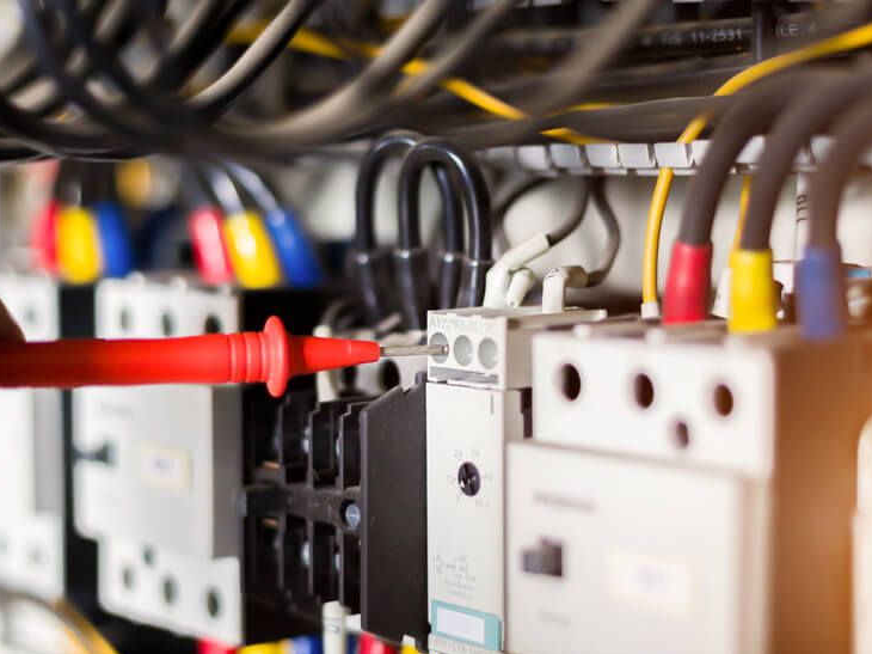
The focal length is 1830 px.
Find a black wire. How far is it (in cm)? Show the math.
Position in the image: (366, 230)
Endpoints: (380, 321), (401, 132)
Span in the image = sqrt((401 - 380)^2 + (321 - 132)^2) = 190 px
Real span ≈ 5.3 cm
Depth = focal length * real span / span in the image = 1830 * 5.3 / 190 = 51.0 cm
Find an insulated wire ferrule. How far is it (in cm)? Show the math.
Position in the image: (821, 293)
Endpoints: (820, 245), (822, 340)
Span in the image = sqrt((822 - 820)^2 + (340 - 245)^2) = 95 px
Real span ≈ 1.9 cm
Depth = focal length * real span / span in the image = 1830 * 1.9 / 95 = 36.6 cm
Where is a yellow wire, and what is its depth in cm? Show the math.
Position in the image: (410, 69)
Endpoints: (238, 26), (603, 141)
Span in the image = sqrt((603 - 238)^2 + (141 - 26)^2) = 383 px
Real span ≈ 11.1 cm
Depth = focal length * real span / span in the image = 1830 * 11.1 / 383 = 53.0 cm
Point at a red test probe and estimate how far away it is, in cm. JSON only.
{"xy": [183, 359], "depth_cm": 42.9}
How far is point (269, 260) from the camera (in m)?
0.643
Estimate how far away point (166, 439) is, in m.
0.523
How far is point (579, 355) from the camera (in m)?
0.397
